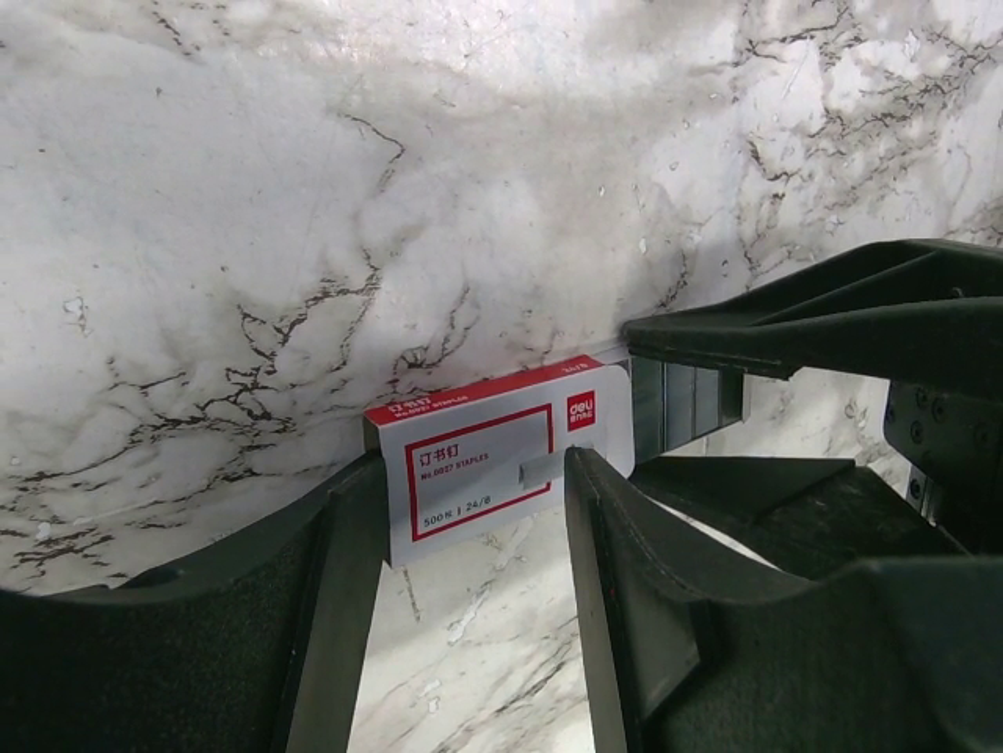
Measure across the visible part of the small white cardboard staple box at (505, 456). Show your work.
Physical span ≈ 3.9 cm
Opposite edges: (487, 381), (521, 517)
Apparent span = sqrt((521 - 487)^2 + (517 - 381)^2) = 140 px
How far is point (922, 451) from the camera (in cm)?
16.6
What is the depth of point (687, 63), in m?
0.17
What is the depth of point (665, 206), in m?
0.18
